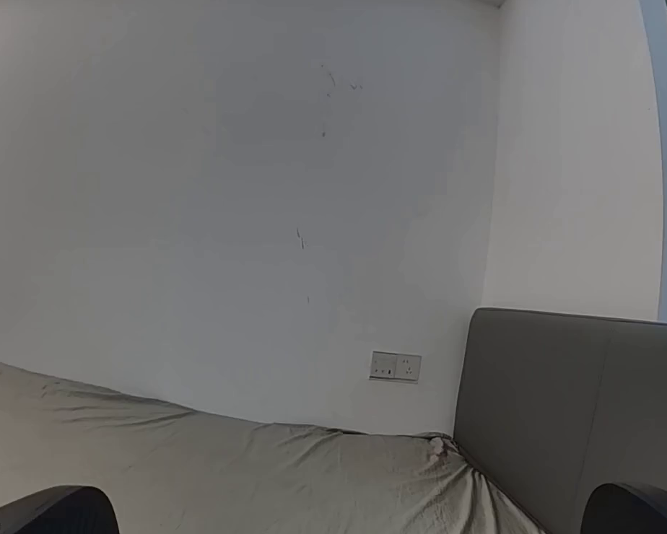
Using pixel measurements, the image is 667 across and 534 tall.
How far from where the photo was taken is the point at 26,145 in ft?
4.418

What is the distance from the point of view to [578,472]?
0.646 metres

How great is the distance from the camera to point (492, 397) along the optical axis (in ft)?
3.607

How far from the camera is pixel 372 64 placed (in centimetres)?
147.0

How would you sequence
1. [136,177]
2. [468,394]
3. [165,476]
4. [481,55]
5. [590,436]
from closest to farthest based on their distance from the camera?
[590,436] < [165,476] < [468,394] < [136,177] < [481,55]

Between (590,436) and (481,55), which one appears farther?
(481,55)

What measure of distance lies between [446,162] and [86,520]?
1.540 metres

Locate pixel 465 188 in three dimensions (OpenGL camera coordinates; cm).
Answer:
(49.2, 29.7, -146.1)

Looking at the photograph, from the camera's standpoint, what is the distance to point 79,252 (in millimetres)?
1343

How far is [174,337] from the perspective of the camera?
1.353 meters

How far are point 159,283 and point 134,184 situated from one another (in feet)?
1.238

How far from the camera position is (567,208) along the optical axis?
966mm

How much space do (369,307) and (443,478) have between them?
2.044ft

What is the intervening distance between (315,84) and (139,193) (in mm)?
759

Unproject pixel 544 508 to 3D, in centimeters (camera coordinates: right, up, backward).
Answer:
(46.4, -53.2, -72.0)

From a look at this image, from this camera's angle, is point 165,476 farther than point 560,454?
Yes

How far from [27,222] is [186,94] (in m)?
0.806

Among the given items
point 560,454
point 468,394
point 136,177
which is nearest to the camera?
point 560,454

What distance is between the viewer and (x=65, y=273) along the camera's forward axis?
1.334 m

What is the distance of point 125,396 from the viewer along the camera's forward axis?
1297mm

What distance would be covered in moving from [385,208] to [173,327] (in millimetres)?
855

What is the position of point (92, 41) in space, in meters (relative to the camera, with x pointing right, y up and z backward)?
(-1.032, 0.968, -1.393)

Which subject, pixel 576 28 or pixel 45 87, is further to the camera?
pixel 45 87
